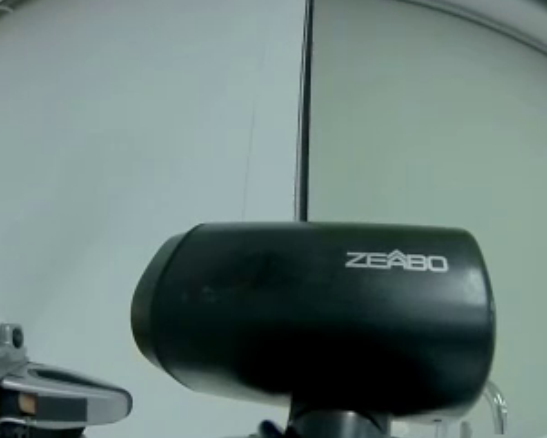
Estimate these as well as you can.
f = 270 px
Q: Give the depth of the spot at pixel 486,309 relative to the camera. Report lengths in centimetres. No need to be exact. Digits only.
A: 7
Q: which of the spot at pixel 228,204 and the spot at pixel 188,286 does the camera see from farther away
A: spot at pixel 228,204
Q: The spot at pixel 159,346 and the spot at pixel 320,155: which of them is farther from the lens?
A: spot at pixel 320,155
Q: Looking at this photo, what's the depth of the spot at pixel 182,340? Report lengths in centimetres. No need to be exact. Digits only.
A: 10
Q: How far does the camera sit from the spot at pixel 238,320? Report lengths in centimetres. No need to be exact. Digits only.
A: 9
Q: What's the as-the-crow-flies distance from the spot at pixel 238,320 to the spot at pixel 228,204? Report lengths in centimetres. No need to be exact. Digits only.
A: 48
